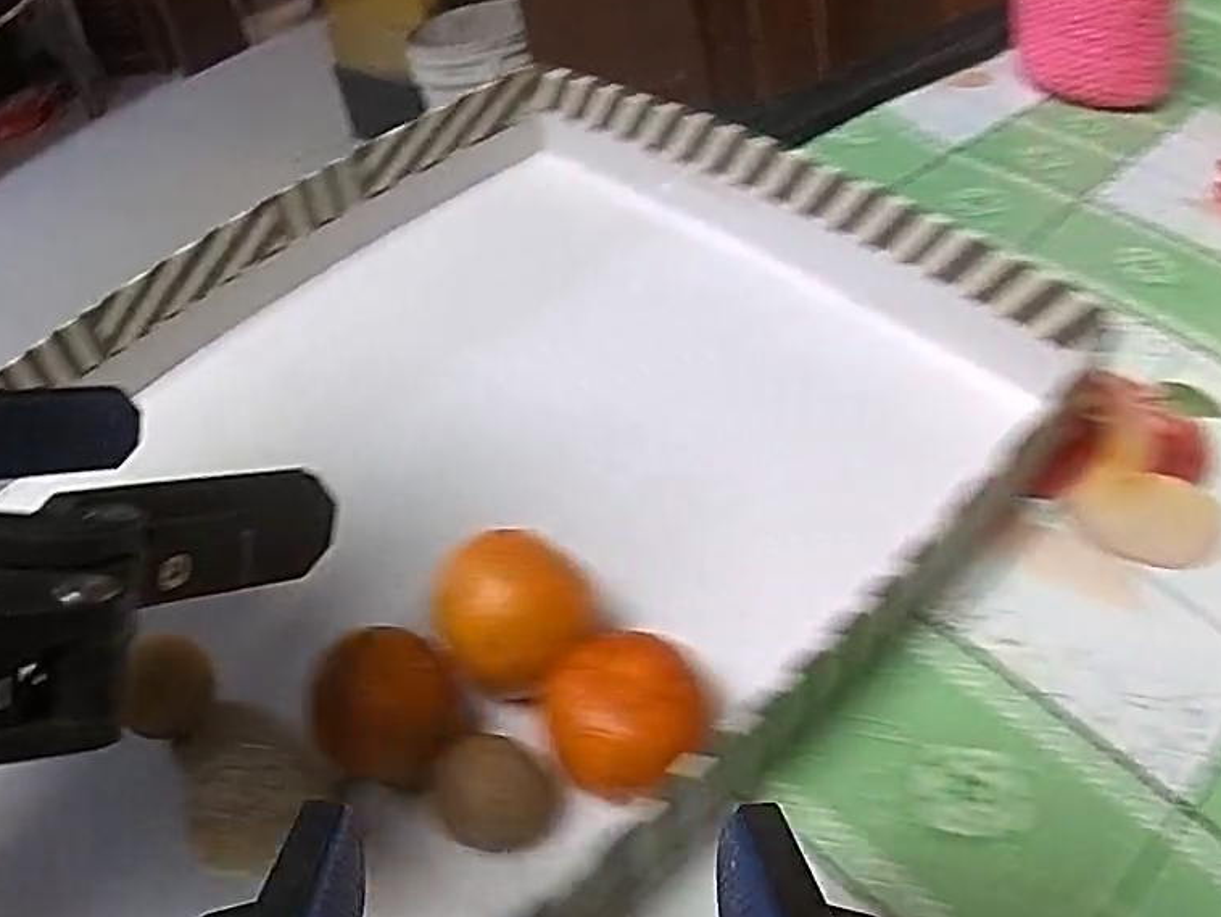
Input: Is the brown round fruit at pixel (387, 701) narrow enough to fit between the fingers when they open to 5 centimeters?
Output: yes
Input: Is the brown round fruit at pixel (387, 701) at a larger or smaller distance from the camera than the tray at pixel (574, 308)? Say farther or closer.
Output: closer
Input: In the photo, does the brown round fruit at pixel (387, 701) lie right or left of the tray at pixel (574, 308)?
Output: left
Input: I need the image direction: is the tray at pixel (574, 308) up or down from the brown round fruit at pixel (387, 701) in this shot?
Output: up
